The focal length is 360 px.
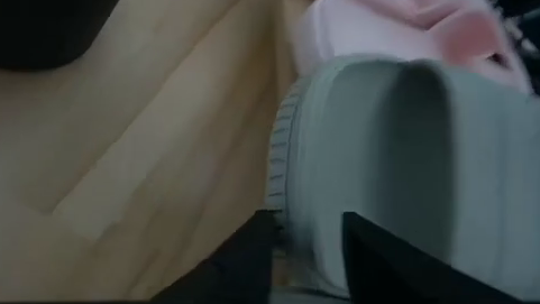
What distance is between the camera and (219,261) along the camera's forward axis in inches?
2.82

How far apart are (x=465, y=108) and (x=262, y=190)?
12.6 centimetres

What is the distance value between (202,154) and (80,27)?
8.8cm

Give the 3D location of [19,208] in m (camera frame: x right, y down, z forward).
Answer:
(-0.108, 0.024, 0.155)

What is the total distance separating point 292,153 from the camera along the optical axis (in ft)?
0.360

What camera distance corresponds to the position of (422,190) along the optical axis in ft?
0.436

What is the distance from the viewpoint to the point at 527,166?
144mm

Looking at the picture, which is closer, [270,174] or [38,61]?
[270,174]

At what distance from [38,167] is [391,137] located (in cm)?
15.6

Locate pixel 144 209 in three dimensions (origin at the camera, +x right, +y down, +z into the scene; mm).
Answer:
(-64, 29, 183)

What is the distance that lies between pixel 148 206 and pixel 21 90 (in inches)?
3.21

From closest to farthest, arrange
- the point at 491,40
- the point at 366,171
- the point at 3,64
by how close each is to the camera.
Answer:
the point at 366,171 < the point at 3,64 < the point at 491,40

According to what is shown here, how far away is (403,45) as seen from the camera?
0.239m

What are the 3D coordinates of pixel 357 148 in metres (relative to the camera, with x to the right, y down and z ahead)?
(0.034, -0.001, 0.141)

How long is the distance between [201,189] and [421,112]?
4.79 inches

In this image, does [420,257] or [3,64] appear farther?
[3,64]

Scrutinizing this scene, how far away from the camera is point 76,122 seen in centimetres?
18.3

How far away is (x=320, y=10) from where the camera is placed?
0.207 metres

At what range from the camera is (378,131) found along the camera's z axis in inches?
5.81

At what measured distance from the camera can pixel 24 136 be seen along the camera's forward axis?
0.549ft

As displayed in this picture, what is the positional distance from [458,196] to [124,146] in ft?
0.517

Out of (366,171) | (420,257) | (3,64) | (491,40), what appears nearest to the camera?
(420,257)
